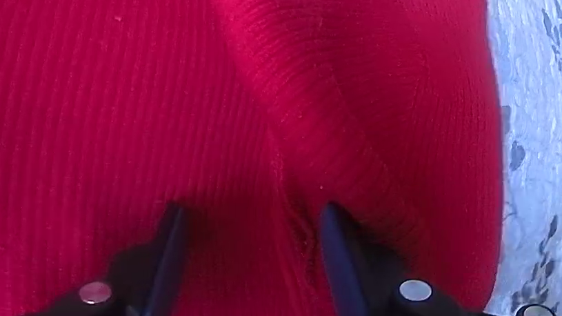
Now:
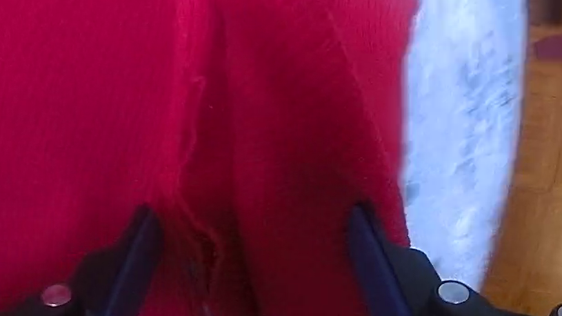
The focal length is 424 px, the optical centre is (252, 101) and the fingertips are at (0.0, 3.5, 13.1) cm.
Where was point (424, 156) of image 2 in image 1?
[524, 116]
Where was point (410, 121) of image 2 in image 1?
[503, 84]
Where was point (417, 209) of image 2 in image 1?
[527, 169]
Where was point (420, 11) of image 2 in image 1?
out of view
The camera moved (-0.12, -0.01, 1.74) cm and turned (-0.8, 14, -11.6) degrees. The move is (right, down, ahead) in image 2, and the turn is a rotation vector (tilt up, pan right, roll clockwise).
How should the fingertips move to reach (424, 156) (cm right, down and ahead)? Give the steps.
In image 1: (524, 116)
Lens distortion: too large to triangulate
Depth ≈ 33.1 cm
Right of the camera ≈ 14.3 cm
Down from the camera ≈ 4.5 cm
From the fingertips = (right, down, depth) − fingertips = (14.3, 4.5, 33.1) − (0.0, 3.5, 13.1) = (14.3, 1.0, 20.0) cm
Would closing now pinch that exact spot? no
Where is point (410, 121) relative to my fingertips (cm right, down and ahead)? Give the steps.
In image 1: (503, 84)
Lens distortion: too large to triangulate
Depth ≈ 30.5 cm
Right of the camera ≈ 12.0 cm
Down from the camera ≈ 1.5 cm
From the fingertips = (right, down, depth) − fingertips = (12.0, 1.5, 30.5) − (0.0, 3.5, 13.1) = (12.0, -2.0, 17.4) cm
Would closing now pinch that exact spot? no
